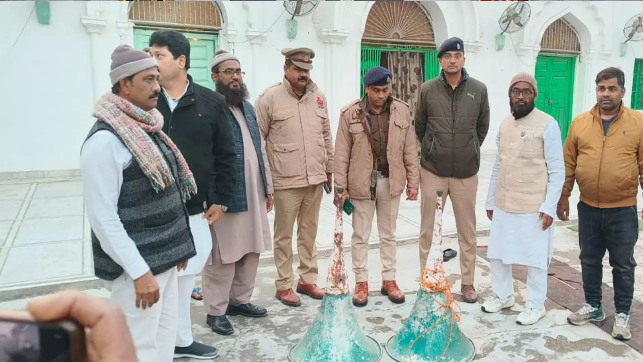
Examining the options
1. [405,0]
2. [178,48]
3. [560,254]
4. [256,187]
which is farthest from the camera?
[405,0]

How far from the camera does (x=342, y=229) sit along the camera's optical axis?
10.6ft

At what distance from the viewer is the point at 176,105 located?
9.38ft

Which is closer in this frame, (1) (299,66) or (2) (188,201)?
(2) (188,201)

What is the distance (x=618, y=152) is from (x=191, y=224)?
284cm

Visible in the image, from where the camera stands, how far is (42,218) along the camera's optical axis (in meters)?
5.80

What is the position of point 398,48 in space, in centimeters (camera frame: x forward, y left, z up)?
(966, -151, 263)

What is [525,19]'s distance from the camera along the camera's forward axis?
10.1m

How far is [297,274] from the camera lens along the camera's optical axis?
4.60 metres

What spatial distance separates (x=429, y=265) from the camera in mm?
3209

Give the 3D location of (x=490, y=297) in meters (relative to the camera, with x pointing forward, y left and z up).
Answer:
(3.87, -1.34, -0.92)

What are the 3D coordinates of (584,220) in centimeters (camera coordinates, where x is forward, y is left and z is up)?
(351, -189, -28)

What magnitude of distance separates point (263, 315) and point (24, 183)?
557cm

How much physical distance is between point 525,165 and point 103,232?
9.22 feet

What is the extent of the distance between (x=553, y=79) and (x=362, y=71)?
5412 millimetres

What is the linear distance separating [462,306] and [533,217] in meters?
0.91

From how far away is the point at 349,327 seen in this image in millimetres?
3025

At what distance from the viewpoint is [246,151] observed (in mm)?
3498

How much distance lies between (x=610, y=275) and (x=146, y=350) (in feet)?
13.7

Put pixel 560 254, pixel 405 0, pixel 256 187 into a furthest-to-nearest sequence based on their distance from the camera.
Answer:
pixel 405 0 > pixel 560 254 > pixel 256 187

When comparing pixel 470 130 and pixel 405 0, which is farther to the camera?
pixel 405 0

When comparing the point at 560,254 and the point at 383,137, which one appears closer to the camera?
the point at 383,137

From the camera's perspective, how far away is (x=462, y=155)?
3.87 metres
